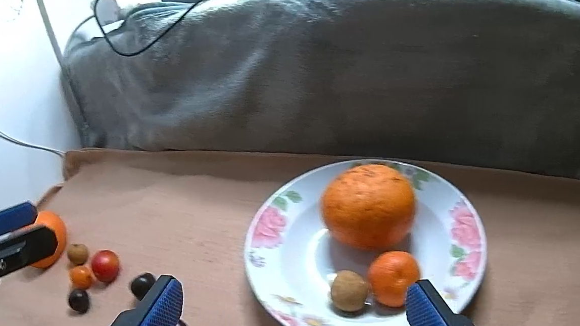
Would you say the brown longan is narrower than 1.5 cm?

no

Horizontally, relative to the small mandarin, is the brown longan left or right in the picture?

right

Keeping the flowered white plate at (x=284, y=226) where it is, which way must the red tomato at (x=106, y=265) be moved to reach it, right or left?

right

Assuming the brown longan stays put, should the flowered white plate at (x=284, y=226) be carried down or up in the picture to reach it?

down

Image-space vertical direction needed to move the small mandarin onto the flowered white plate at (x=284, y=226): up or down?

up

